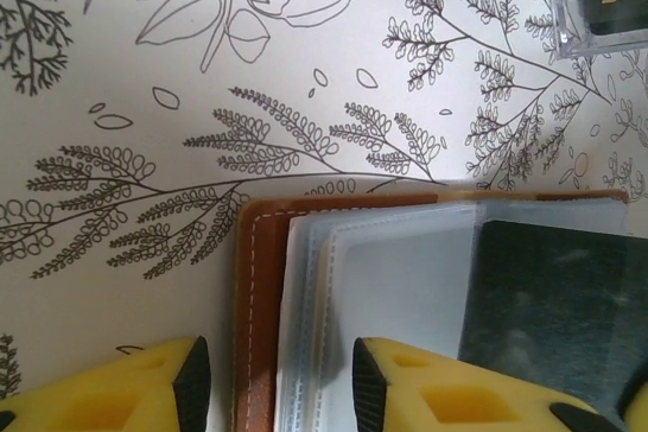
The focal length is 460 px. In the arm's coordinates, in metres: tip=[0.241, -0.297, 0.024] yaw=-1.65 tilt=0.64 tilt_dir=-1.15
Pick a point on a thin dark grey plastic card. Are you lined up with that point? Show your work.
Thin dark grey plastic card: pixel (553, 307)
Spot straight below the gripper: (281, 358)
Offset right in the image ≈ 0.065 m
Offset up in the image ≈ 0.002 m
Image right, in the arm's axes = (cos(yaw), sin(yaw)) = (cos(-1.65), sin(-1.65)) = (-0.079, -0.997)
Image up, in the arm's axes = (-sin(yaw), cos(yaw)) = (0.997, -0.079)
Move = offset right × image right + offset up × image up = 0.065 × (-0.079, -0.997) + 0.002 × (0.997, -0.079) = (-0.003, -0.065) m
Target = tip + move = (0.241, -0.297) + (-0.003, -0.065) = (0.238, -0.362) m
Length of the move = √((-0.003)² + (-0.065)²) = 0.065 m
Lined up (within 0.02 m)? 0.065 ≥ 0.02, so no
